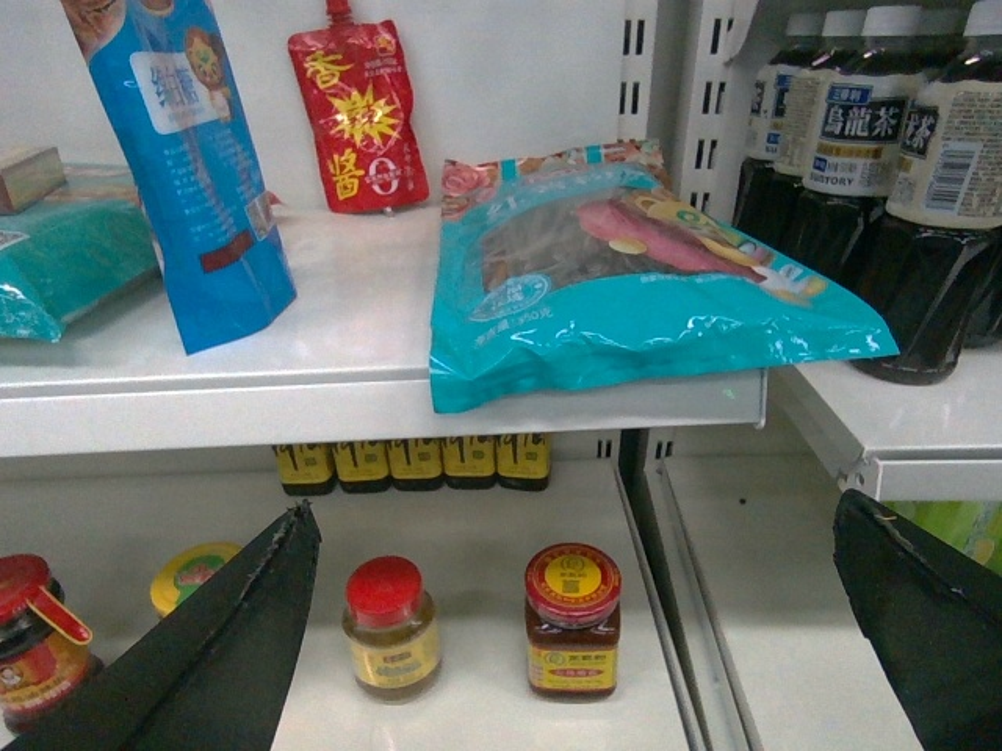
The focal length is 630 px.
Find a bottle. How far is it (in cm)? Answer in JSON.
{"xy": [930, 254], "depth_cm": 36.4}
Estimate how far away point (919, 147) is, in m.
0.355
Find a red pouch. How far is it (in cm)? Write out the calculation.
Location: (349, 63)
Opposite edges: (309, 117), (412, 91)
Apparent span = sqrt((412 - 309)**2 + (117 - 91)**2) = 106 px
True span ~ 9.4 cm
Distance = focal length * true span / apparent span = 630 * 9.4 / 106 = 55.9 cm
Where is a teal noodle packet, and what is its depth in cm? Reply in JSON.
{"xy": [154, 53], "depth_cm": 28.3}
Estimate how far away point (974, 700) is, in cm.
7.5
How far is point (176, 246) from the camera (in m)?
0.302
